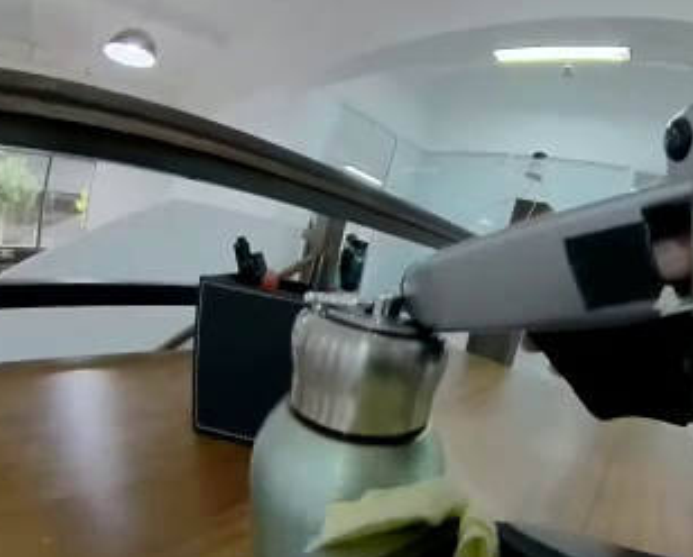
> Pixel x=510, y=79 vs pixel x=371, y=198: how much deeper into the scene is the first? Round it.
2.7 m
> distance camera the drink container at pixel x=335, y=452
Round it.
0.1 m
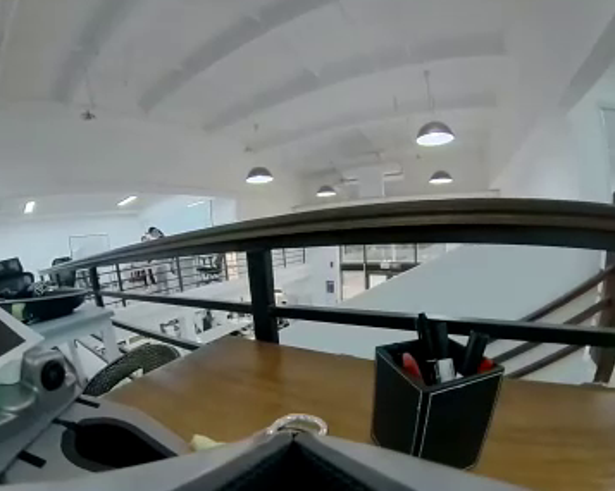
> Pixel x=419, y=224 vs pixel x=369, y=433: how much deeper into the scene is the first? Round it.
0.2 m
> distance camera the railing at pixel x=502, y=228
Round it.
0.4 m
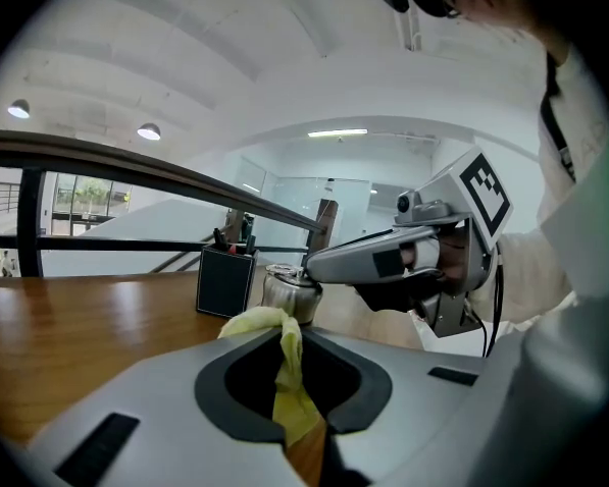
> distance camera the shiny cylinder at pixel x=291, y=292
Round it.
0.1 m
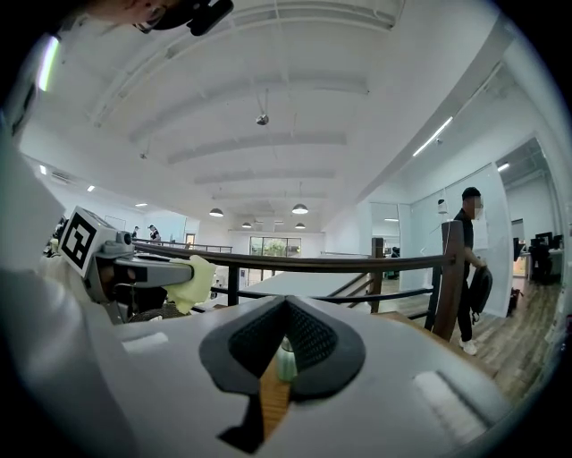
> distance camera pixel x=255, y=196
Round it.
5.5 m
